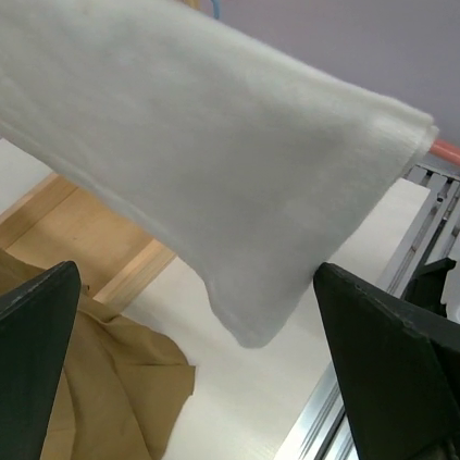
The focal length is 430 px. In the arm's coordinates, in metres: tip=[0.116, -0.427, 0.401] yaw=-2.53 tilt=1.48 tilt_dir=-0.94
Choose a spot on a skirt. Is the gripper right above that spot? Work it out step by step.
Skirt: pixel (183, 152)
Going straight down, the gripper lands at: (250, 440)
Gap right in the image ≈ -0.003 m
Gap up in the image ≈ 0.035 m
Image right, in the arm's axes = (cos(yaw), sin(yaw)) = (cos(-2.53), sin(-2.53)) = (-0.819, -0.574)
Image up, in the arm's axes = (-sin(yaw), cos(yaw)) = (0.574, -0.819)
Move = gap right × image right + gap up × image up = -0.003 × (-0.819, -0.574) + 0.035 × (0.574, -0.819) = (0.023, -0.027) m
Goal = tip + move = (0.116, -0.427) + (0.023, -0.027) = (0.139, -0.454) m
Distance to move = √(0.023² + (-0.027)²) = 0.035 m
Lined up (within 0.02 m)? 0.035 ≥ 0.02, so no
